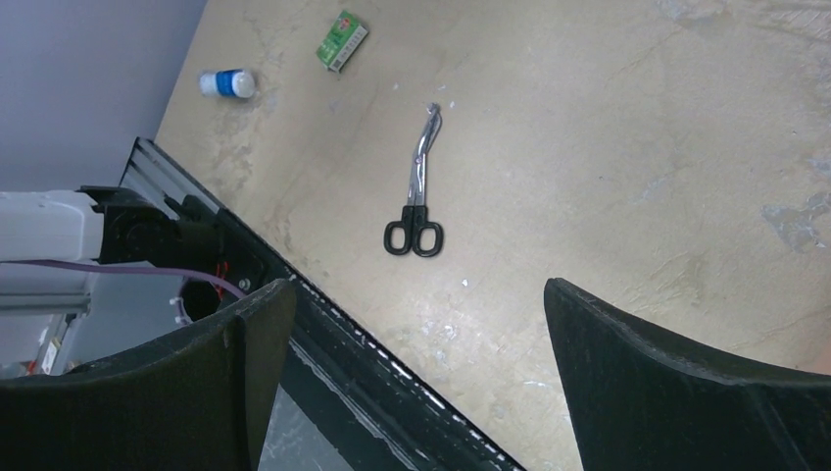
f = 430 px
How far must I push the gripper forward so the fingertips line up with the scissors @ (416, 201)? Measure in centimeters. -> 20.1 cm
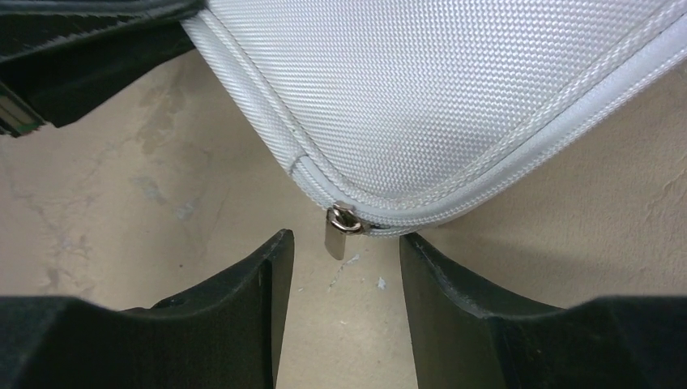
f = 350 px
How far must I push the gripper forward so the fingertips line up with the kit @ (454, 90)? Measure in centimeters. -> 1.2 cm
